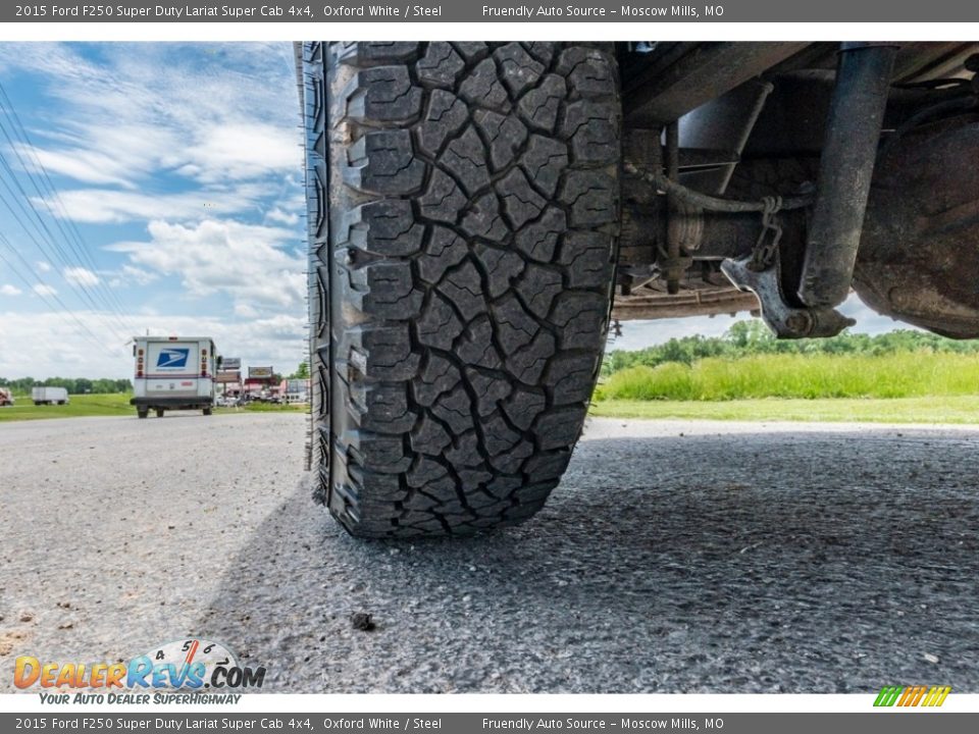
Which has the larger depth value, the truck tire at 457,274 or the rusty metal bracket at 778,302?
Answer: Out of the truck tire at 457,274 and the rusty metal bracket at 778,302, the one further from the camera is the rusty metal bracket.
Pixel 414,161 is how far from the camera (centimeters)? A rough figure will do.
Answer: From the viewpoint of this photo, pixel 414,161 is 69 centimeters away.
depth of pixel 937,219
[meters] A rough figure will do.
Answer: The camera is separated from pixel 937,219 by 0.95 meters.
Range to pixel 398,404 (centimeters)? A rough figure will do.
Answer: Pixel 398,404 lies at roughly 73 centimeters from the camera.
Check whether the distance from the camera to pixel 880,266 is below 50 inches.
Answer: yep
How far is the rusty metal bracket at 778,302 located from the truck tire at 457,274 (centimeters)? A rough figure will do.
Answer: The segment joining the rusty metal bracket at 778,302 and the truck tire at 457,274 has a length of 48 centimeters.
